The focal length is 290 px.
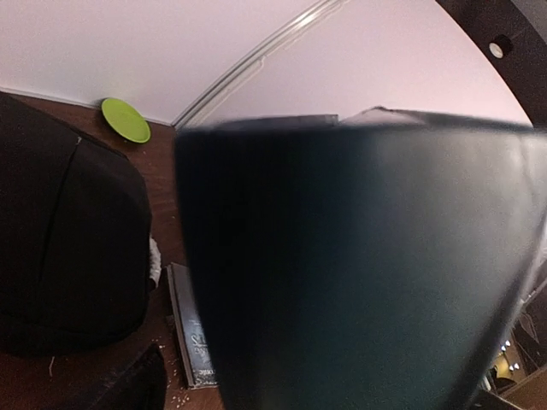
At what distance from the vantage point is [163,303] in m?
0.425

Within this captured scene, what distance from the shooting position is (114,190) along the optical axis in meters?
0.282

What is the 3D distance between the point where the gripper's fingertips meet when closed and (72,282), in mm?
215

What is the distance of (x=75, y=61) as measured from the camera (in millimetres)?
423

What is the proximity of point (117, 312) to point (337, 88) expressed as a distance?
0.781 metres

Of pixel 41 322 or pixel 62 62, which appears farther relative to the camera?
pixel 62 62

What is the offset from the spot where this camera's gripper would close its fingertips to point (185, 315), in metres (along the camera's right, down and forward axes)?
(-0.154, 0.110, 0.331)

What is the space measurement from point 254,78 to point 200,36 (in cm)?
25.7

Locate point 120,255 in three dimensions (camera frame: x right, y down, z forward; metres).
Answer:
(-0.157, 0.041, 0.252)

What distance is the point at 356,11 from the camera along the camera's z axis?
72.5 cm

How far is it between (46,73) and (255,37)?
581 millimetres

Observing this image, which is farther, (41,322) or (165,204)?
(165,204)

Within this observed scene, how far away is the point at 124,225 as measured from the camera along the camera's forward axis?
26.9 cm

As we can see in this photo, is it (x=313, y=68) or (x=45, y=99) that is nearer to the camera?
(x=45, y=99)

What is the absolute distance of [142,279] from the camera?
0.867ft

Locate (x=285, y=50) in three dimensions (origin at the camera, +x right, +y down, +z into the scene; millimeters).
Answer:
(13, -508, 801)

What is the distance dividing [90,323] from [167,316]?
0.227 meters

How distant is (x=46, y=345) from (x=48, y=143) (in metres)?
0.203

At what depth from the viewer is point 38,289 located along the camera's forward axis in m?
0.174

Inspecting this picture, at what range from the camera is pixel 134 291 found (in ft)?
0.815

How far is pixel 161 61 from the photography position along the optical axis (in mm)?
602

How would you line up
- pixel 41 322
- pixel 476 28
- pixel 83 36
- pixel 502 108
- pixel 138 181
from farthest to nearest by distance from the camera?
pixel 476 28, pixel 502 108, pixel 83 36, pixel 138 181, pixel 41 322

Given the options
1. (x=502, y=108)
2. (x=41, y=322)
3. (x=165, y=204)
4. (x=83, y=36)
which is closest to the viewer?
(x=41, y=322)

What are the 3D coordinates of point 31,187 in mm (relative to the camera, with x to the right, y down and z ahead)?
(-228, -24, 194)

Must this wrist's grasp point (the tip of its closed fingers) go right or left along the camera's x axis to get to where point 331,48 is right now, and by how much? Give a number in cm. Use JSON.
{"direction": "right", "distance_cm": 15.1}

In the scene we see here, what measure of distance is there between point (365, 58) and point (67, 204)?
821 millimetres

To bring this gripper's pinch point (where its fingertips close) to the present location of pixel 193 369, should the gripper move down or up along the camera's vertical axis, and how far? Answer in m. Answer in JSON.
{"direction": "down", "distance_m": 0.174}
